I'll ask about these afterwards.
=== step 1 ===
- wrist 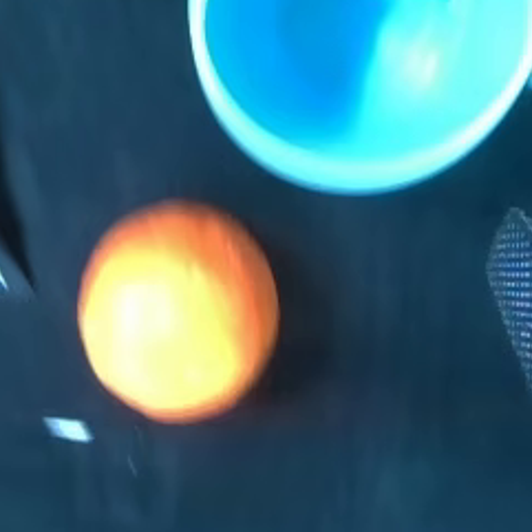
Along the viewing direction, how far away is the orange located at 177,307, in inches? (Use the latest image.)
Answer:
About 9.1 inches.
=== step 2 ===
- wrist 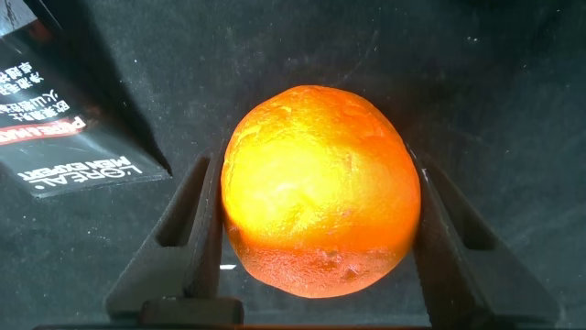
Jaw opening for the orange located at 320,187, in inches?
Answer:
Somewhere near 2.4 inches.
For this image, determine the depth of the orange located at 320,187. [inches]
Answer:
3.1 inches.
